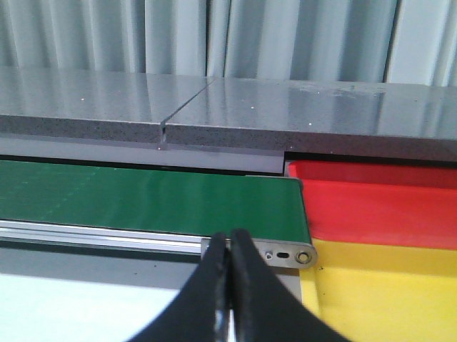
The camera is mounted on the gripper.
[request] With respect to the gripper, is the yellow tray at (386, 292) located on the left or on the right?
[reply] right
[request] Approach-axis distance from fingertips to the yellow tray at (386, 292), please. (Unit: cm) Just the number.
[reply] 20.6
[request] What is the vertical displacement of the yellow tray at (386, 292) from the gripper axis in the gripper's own frame in cm? Just the number. Count down as positive.
[reply] 18.9
